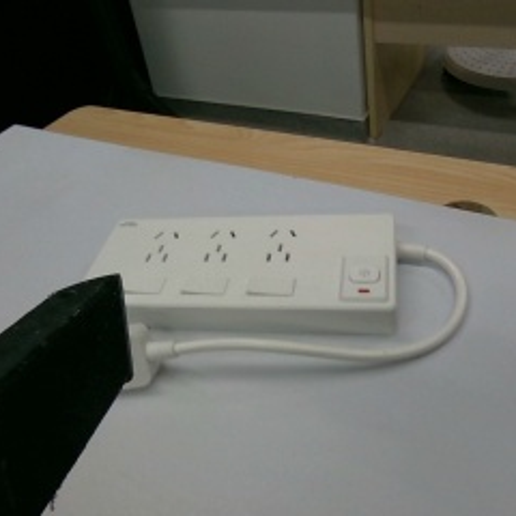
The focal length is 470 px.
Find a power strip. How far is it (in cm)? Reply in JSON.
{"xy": [239, 274], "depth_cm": 30.4}
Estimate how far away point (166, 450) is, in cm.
25.1
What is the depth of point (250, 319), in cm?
29.1
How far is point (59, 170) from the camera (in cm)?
48.6
